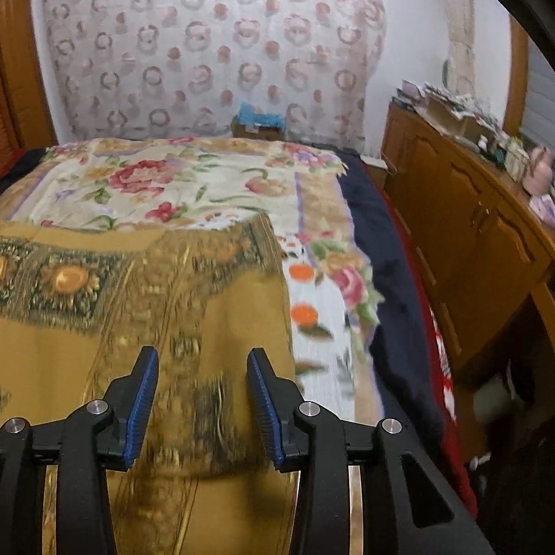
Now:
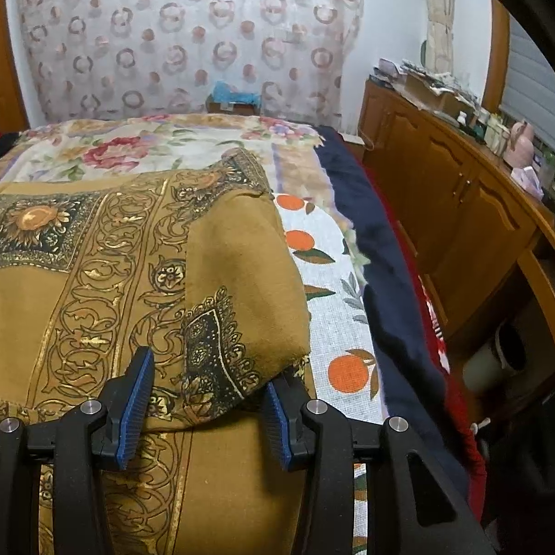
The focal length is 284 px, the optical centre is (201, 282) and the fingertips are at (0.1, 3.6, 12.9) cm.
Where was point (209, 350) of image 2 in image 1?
[212, 422]
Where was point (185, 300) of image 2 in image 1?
[198, 375]
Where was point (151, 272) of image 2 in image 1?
[172, 344]
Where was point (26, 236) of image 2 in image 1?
[61, 297]
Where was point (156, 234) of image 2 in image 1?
[177, 308]
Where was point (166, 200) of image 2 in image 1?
[187, 272]
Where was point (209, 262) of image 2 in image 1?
[219, 345]
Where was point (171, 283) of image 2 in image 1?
[188, 357]
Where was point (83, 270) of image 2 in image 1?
[113, 336]
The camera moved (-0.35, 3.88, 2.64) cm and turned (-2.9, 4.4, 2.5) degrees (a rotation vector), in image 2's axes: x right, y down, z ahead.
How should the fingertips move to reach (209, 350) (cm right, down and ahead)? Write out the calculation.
In image 1: (212, 422)
Lens distortion: too large to triangulate
Depth by eye ≈ 10.8 cm
Right of the camera = (x - centre x) · depth / focal length = (209 - 201) · 10.8 / 284 = 0.3 cm
Down from the camera = (y - centre y) · depth / focal length = (350 - 282) · 10.8 / 284 = 2.6 cm
Offset = (right, down, depth) - fingertips = (0.3, 2.6, 10.8) - (0.1, 3.6, 12.9) = (0.2, -1.0, -2.1) cm
Between the fingers? maybe
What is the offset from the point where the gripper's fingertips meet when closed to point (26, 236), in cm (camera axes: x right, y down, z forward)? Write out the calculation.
In image 1: (61, 297)
Lens distortion: too large to triangulate
Depth by eye ≈ 16.7 cm
Right of the camera ≈ -12.1 cm
Down from the camera ≈ -3.2 cm
Offset = (right, down, depth) - fingertips = (-12.1, -3.2, 16.7) - (0.1, 3.6, 12.9) = (-12.2, -6.8, 3.8) cm
Between the fingers? no
